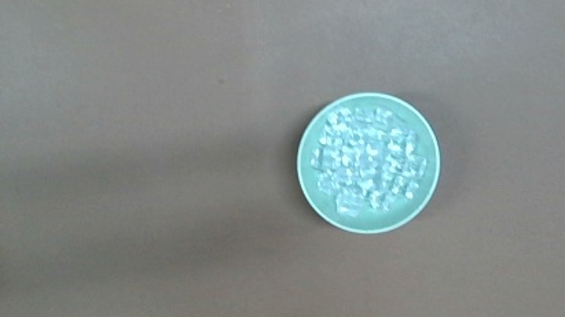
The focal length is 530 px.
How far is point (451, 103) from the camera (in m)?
0.55
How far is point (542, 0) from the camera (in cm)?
53.5
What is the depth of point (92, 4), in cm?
53.0
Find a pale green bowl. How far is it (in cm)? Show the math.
Location: (369, 162)
Edge pixels: (297, 163), (440, 163)
Size in the image = 440 - 297 = 143 px
Actual size ≈ 13.7 cm
Distance = focal length * actual size / size in the image = 530 * 13.7 / 143 = 50.8 cm
